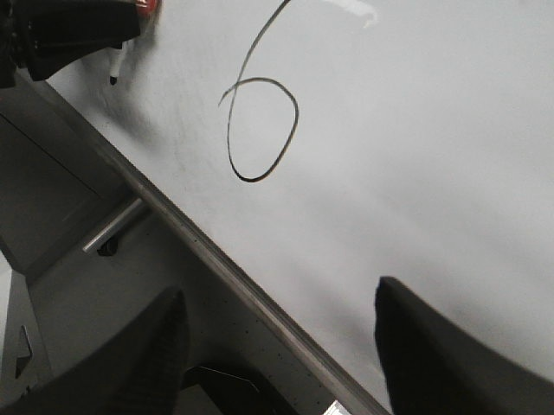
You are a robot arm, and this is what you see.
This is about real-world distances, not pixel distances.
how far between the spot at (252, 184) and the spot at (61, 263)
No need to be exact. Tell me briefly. Around 55 inches.
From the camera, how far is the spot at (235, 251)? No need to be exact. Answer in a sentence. The spot at (235, 251) sits about 12 inches away.
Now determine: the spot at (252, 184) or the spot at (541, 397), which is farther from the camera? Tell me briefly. the spot at (252, 184)
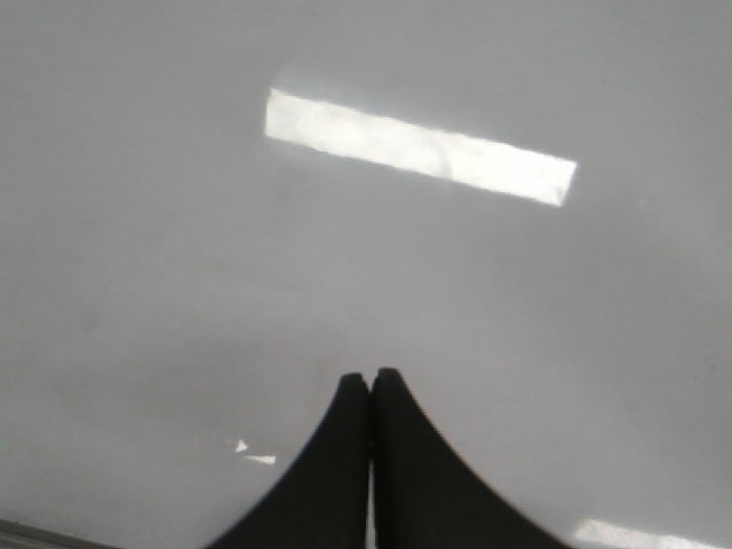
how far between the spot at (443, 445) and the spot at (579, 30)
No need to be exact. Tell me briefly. Around 8 inches.
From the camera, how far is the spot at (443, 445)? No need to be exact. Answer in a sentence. The spot at (443, 445) sits about 3 inches away.
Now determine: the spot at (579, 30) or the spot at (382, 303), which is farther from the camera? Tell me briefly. the spot at (579, 30)
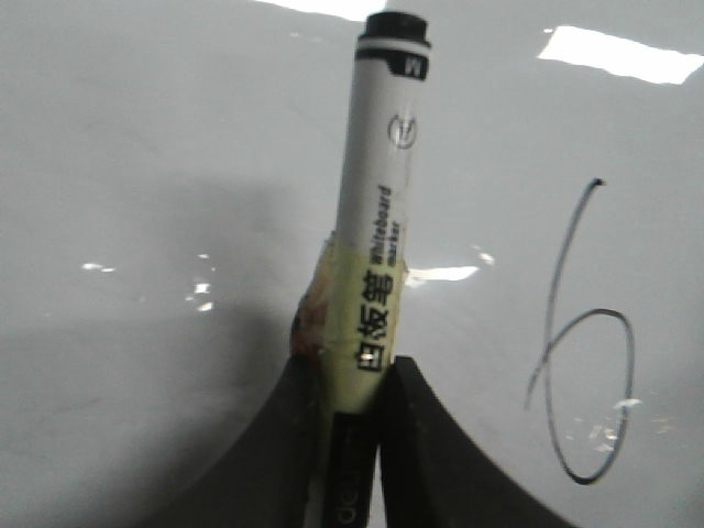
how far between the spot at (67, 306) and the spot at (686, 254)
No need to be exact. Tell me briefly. Around 10 inches.
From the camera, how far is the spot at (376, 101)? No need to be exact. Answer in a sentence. The spot at (376, 101) sits about 4 inches away.
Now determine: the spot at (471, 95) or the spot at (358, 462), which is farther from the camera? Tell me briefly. the spot at (471, 95)
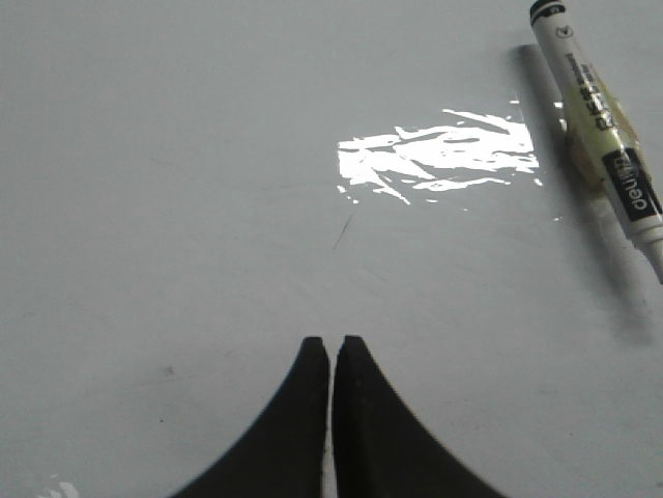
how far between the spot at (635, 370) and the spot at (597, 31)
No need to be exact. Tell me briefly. Around 6 inches.
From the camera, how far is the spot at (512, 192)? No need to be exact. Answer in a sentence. The spot at (512, 192) sits about 9 inches away.
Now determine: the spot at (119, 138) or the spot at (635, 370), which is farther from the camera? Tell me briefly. the spot at (119, 138)
